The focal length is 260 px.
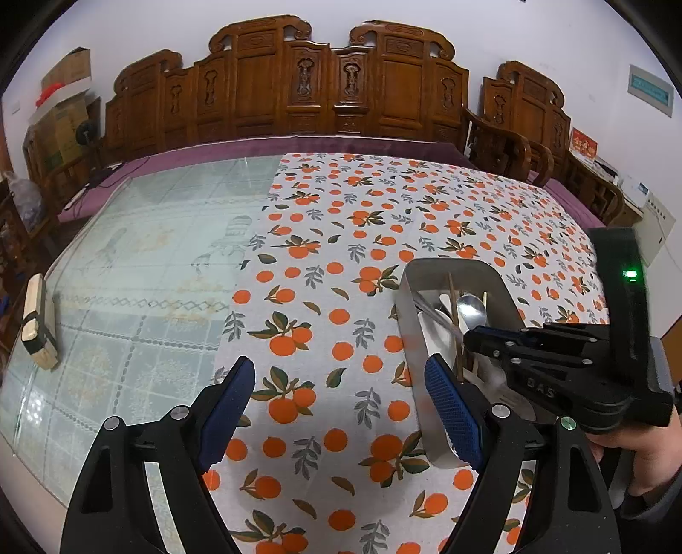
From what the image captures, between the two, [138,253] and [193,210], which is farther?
[193,210]

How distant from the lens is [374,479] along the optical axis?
175mm

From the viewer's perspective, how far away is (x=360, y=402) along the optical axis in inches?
8.73

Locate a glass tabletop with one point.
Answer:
[140,264]

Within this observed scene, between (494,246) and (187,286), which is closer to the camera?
(187,286)

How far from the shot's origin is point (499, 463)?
0.168ft

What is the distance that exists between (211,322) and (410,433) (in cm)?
23.9

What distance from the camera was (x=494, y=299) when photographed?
0.893 feet

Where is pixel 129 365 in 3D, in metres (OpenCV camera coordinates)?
(-0.248, 0.089, 0.225)

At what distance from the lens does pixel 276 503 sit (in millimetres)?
155

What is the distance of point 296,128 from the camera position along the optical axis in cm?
107.3

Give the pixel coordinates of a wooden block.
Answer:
(38, 328)

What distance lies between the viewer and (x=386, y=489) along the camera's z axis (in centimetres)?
16.8

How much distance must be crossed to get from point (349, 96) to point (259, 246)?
3.520ft

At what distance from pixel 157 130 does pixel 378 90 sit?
1191 millimetres

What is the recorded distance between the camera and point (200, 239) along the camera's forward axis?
1.213 ft

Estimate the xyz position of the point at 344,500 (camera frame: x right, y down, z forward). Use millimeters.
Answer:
(3, 170, 162)

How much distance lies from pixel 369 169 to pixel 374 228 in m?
0.239

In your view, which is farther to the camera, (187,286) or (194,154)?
(194,154)
